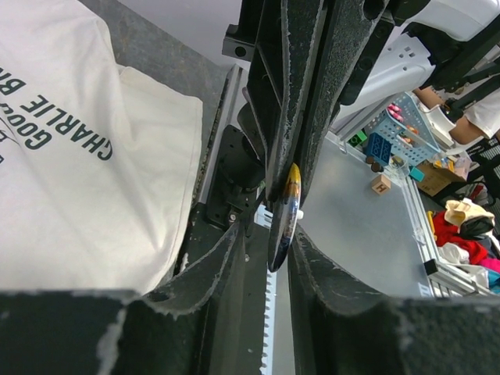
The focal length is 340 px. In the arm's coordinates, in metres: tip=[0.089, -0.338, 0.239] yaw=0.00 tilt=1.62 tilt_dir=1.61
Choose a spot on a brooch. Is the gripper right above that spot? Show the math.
Brooch: pixel (283, 215)
Where the gripper would land: (266, 230)
Error right in the image ≈ -0.008 m, after correcting for the viewing angle (in raw pixels, the point is right of the landing spot)
Error up in the image ≈ -0.012 m, after correcting for the viewing angle (in raw pixels, the point is above the landing spot)
Image right, in the arm's axes = (cos(yaw), sin(yaw)) = (cos(0.00), sin(0.00)) = (1.000, 0.000)
Image up, in the arm's axes = (-sin(yaw), cos(yaw)) = (0.000, 1.000)
Move = error right · image right + error up · image up = -0.008 · (1.000, 0.000) + (-0.012) · (0.000, 1.000) = (-0.008, -0.012) m
New position = tip + move = (0.089, -0.338) + (-0.008, -0.012) = (0.081, -0.350) m
Length of the move = √((-0.008)² + (-0.012)²) = 0.014 m
Lined up (within 0.02 m)? 0.014 < 0.02, so yes
